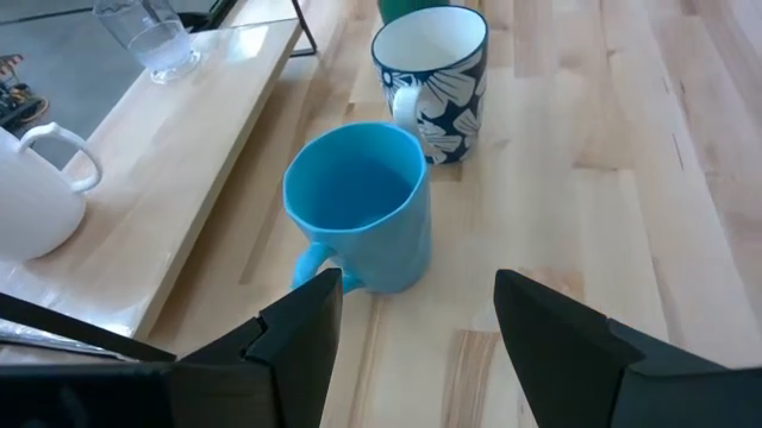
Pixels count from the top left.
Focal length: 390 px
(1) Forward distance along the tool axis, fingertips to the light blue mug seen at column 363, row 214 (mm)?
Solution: Roughly 194 millimetres ahead of the tips.
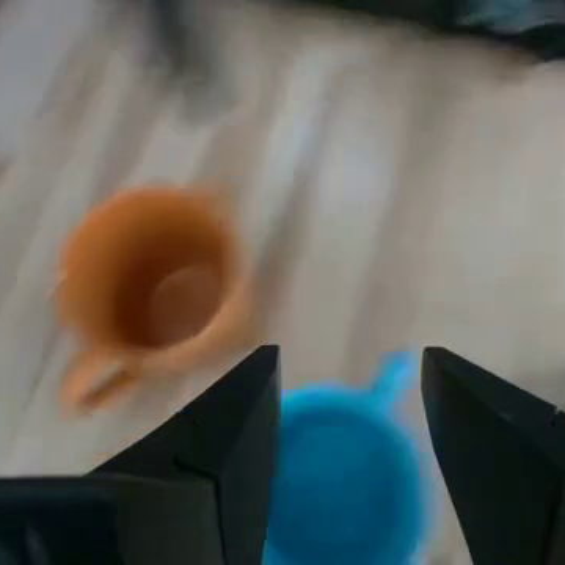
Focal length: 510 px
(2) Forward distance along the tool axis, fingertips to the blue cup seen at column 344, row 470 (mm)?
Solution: Roughly 137 millimetres ahead of the tips.
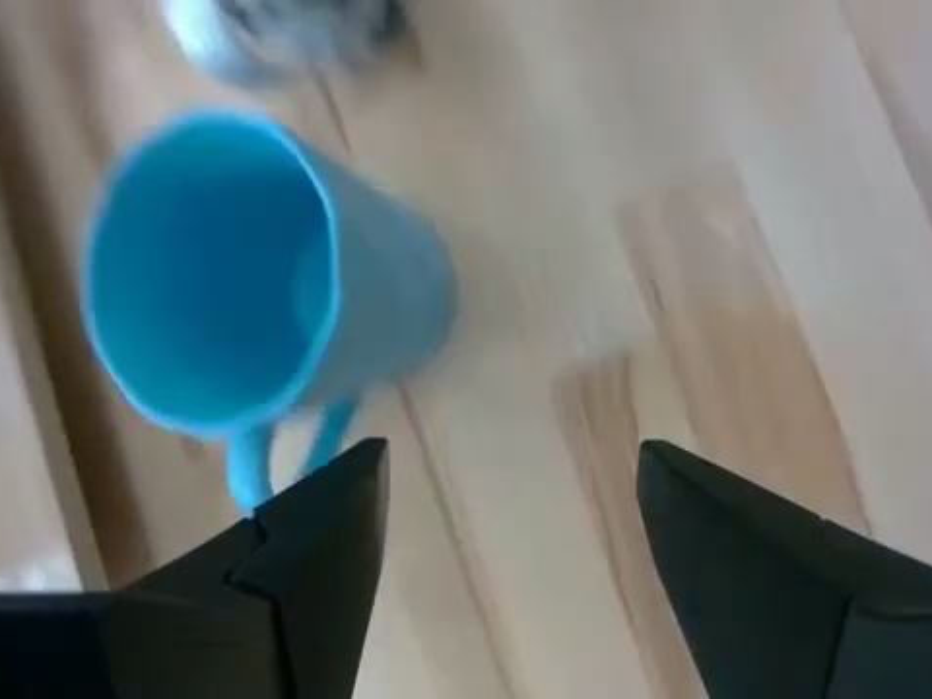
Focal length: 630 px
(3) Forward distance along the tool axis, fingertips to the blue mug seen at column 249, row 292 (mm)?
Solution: Roughly 131 millimetres ahead of the tips.
